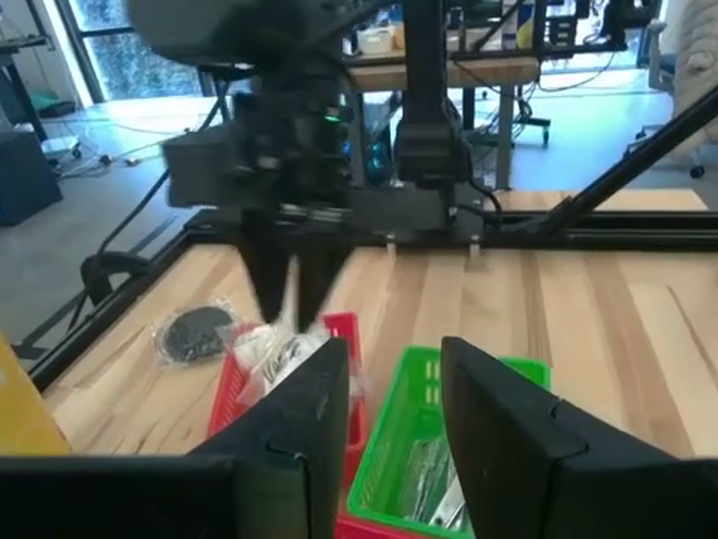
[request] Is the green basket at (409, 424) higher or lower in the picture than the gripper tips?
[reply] In the picture, the green basket at (409, 424) appears lower than the gripper tips.
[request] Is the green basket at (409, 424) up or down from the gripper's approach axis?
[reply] You'd move down.
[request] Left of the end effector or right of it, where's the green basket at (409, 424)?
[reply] I'm going with right.
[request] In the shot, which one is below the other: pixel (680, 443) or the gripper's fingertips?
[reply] In the shot, pixel (680, 443) is below the gripper's fingertips.
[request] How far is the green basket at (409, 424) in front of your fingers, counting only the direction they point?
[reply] About 22.6 centimeters, forward only.
